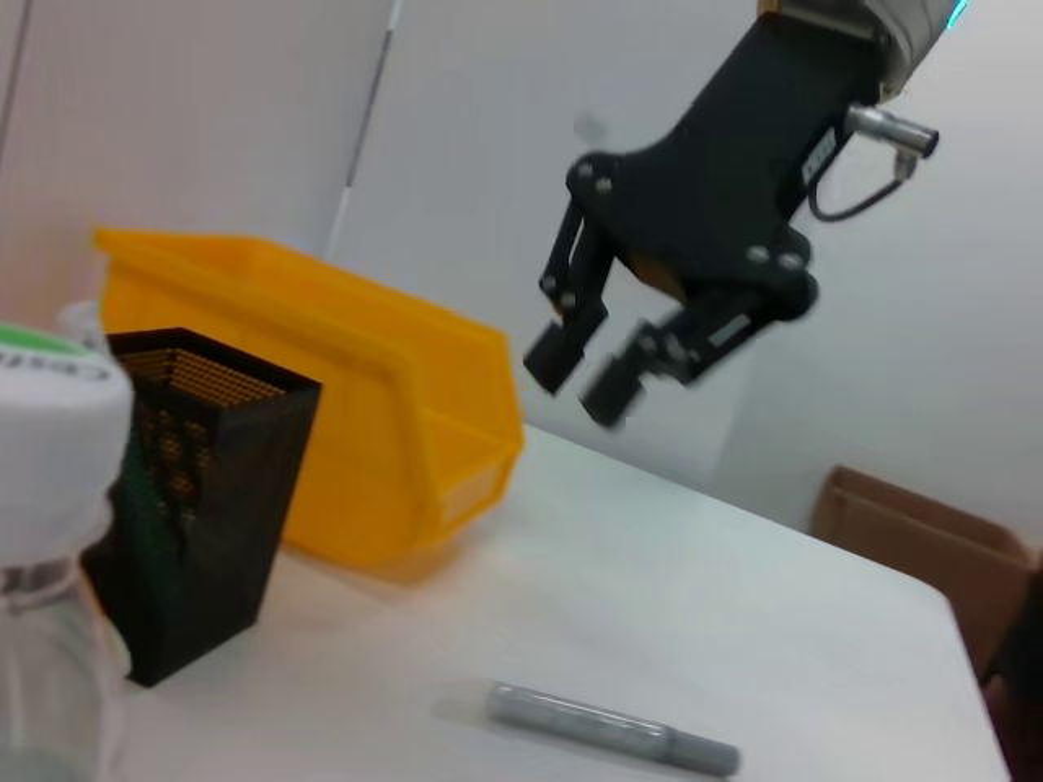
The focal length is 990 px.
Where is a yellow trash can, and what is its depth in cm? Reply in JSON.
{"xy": [414, 448], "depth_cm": 45.9}
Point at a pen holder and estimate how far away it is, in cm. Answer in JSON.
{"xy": [180, 569], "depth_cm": 34.7}
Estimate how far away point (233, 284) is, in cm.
47.4
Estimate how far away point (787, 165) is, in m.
0.338
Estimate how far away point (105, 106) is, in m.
0.579
